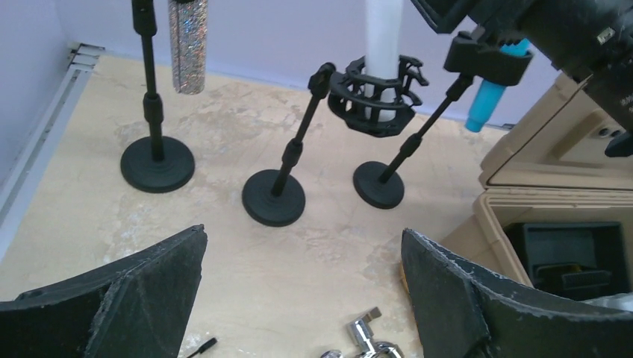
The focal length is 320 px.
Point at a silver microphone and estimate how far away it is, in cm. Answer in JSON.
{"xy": [185, 45], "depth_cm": 35.2}
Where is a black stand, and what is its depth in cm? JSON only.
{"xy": [157, 159], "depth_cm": 50.6}
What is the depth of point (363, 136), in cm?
72.9
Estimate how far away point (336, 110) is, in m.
0.317
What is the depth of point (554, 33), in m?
0.192
